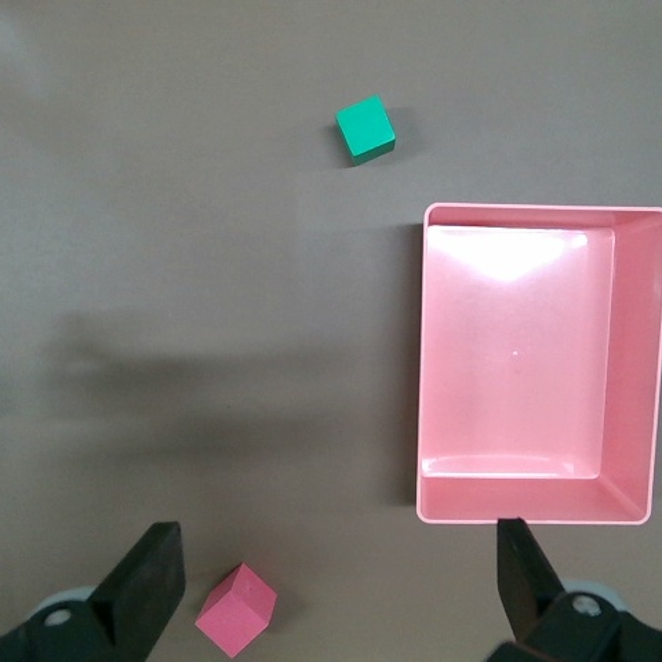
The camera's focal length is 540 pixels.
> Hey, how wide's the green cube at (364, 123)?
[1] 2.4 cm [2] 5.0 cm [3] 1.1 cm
2
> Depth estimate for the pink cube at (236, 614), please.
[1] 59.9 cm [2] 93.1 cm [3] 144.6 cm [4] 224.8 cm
1
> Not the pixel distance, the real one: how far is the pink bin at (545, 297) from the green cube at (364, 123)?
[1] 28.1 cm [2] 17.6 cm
1
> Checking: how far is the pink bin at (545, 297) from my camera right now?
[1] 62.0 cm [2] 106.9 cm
1
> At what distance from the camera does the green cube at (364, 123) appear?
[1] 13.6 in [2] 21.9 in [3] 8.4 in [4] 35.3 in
2
